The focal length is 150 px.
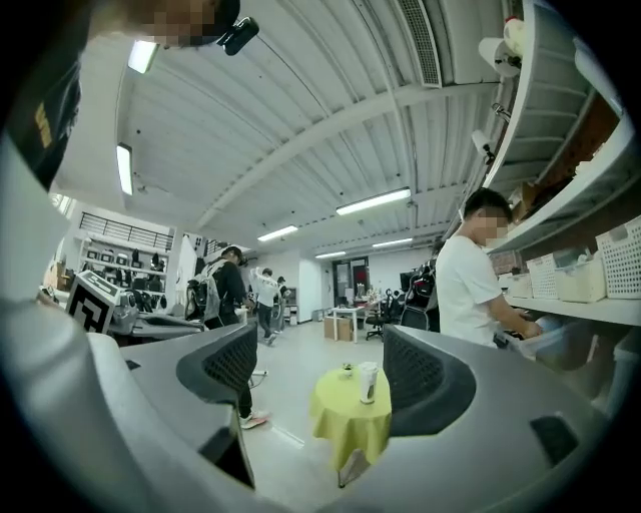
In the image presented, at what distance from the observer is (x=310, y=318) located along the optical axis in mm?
5251

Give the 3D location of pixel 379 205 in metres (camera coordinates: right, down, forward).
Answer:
(1.239, -0.967, 2.995)

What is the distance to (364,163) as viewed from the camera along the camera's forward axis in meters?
1.922

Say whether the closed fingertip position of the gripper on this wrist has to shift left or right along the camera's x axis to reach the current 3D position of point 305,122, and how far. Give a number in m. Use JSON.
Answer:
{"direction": "left", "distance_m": 0.144}

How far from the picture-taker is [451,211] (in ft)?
10.149

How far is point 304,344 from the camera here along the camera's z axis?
300.8cm

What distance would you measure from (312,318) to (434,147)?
570.0cm

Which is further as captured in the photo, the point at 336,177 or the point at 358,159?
the point at 336,177

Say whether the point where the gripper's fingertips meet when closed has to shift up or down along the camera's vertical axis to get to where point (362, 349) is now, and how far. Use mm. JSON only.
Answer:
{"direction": "down", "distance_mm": 1832}

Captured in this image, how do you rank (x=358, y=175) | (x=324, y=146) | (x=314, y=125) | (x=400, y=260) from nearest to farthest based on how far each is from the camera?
(x=314, y=125) → (x=324, y=146) → (x=358, y=175) → (x=400, y=260)

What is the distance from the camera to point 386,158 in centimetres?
180.2

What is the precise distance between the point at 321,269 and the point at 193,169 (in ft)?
15.642

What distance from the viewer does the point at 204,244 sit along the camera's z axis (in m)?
7.452

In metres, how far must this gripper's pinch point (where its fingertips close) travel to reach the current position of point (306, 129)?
1.881

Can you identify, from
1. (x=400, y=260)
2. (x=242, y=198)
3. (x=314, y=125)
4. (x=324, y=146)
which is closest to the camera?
(x=314, y=125)

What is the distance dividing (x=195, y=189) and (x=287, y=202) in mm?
1754

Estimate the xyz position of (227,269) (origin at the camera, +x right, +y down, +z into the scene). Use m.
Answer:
(-0.833, 0.155, 1.243)

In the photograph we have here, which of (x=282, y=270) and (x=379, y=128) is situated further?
(x=282, y=270)

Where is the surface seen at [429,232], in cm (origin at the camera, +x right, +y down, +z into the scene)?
(328.1, -57.0, 397.2)

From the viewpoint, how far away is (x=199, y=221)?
10.116 feet

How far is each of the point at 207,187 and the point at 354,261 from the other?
4.876 metres

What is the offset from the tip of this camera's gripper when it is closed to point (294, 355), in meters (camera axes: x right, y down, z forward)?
(-0.452, 1.840, 2.338)

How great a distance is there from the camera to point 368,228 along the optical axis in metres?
4.204

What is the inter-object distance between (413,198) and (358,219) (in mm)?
1359

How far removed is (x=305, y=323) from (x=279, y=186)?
4345 millimetres

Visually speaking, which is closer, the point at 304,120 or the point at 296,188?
the point at 304,120

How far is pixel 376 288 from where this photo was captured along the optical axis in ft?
16.726
